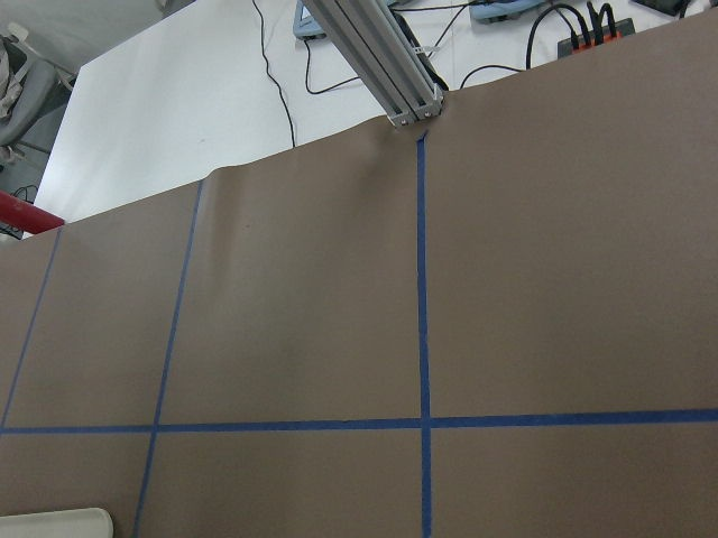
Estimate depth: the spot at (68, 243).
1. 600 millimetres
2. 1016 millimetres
2
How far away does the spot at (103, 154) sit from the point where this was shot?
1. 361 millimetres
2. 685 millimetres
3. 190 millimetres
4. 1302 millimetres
4
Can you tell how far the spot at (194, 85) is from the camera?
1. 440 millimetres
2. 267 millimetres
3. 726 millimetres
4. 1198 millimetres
4
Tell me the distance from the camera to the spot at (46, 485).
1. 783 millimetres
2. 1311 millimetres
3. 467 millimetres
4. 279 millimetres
1
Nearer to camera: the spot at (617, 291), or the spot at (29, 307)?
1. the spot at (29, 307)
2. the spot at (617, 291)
2
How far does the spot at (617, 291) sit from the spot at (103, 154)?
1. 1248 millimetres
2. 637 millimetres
1
